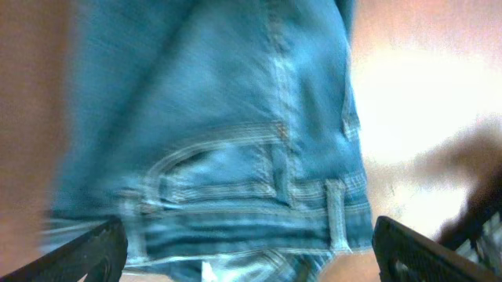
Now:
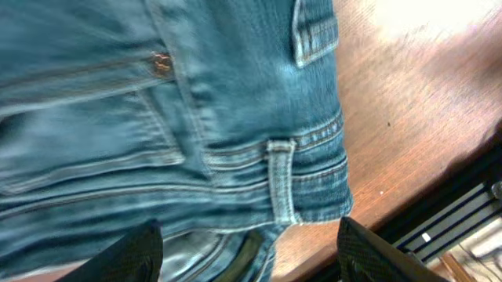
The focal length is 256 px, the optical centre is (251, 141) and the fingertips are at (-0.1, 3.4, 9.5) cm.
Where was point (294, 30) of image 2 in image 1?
[343, 119]
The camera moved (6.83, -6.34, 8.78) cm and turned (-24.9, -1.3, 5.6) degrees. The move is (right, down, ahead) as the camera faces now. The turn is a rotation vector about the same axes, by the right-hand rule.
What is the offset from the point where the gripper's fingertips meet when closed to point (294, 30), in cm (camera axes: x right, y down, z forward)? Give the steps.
Same point in image 1: (343, 119)
Lens distortion: small
Without the rotation = (343, 119) rotated by (24.9, 1.3, -5.6) degrees = (356, -18)
Disparity in x = 356 - 294 = 62 px
Pixels from centre = 356 - 251 = 105 px
Depth = (focal length * move right - pixels from centre * move ahead) / disparity = (256 * 6.83 - 105 * 8.78) / 62 = (1748.48 - 921.9) / 62 = 826.58 / 62 = 13.3 cm
Right of the camera = (x - centre x) * depth / focal length = (294 - 251) * 13.3 / 256 = 2.2 cm
Down from the camera = (y - centre y) * depth / focal length = (30 - 141) * 13.3 / 256 = -5.8 cm
From the fingertips = (right, down, depth) - fingertips = (2.2, -5.8, 13.3) - (-0.1, 3.4, 9.5) = (2.3, -9.2, 3.8) cm
If I closed now, would that point be between the fingertips? no
